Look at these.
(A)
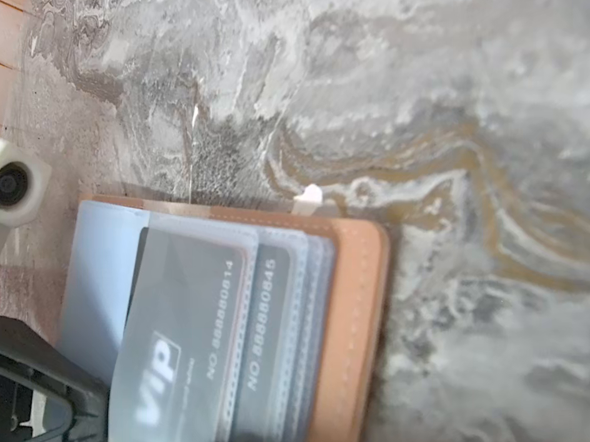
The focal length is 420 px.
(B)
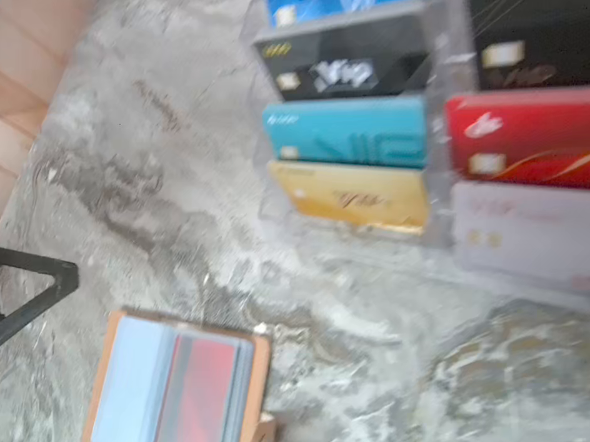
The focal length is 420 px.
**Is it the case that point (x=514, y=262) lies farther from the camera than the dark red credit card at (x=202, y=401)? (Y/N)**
N

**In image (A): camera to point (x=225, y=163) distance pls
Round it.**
13 cm

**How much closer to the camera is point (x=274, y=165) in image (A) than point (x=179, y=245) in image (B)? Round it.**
23 cm

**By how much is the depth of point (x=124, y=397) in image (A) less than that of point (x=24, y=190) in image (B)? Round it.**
40 cm

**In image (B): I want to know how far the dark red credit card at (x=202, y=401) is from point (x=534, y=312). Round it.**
19 cm

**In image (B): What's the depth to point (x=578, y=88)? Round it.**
17 cm

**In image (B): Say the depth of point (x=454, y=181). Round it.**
21 cm

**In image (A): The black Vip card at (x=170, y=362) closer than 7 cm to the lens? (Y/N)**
N

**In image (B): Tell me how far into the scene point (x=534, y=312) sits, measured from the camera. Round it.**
22 cm

